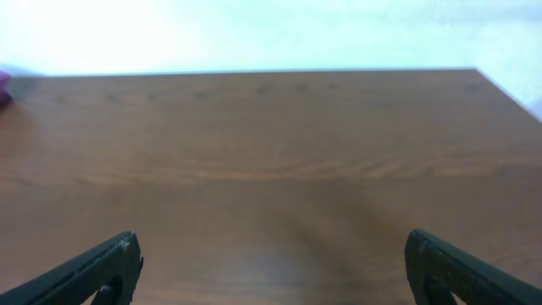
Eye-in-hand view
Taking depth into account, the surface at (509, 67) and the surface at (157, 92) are 85.6 cm apart.
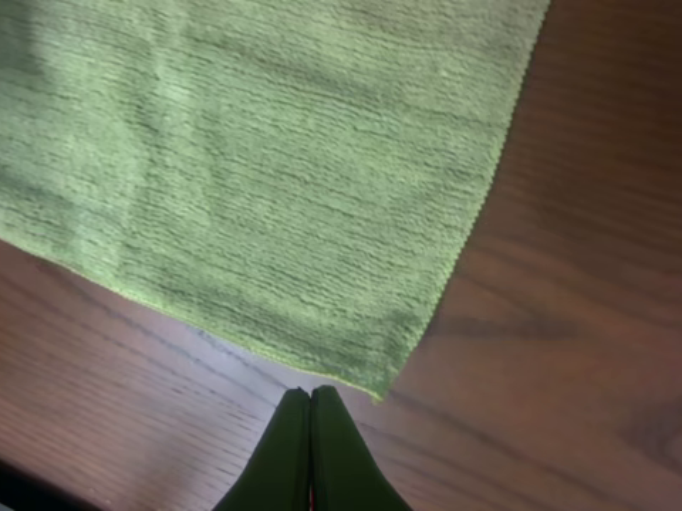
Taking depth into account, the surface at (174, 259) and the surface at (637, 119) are 20.9 cm apart.
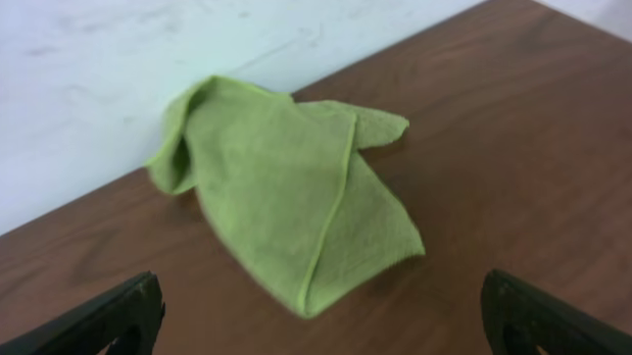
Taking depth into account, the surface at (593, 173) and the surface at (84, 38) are 40.7 cm apart.
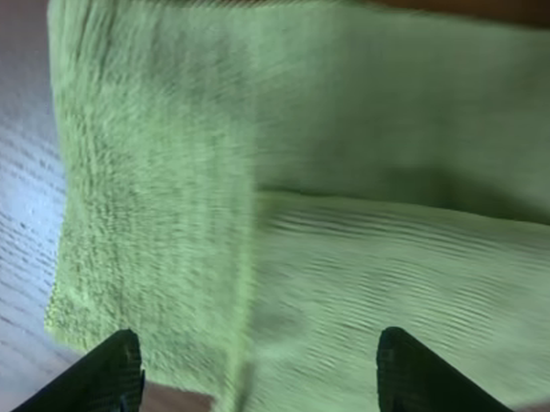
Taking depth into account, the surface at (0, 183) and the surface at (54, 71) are 5.0 cm apart.
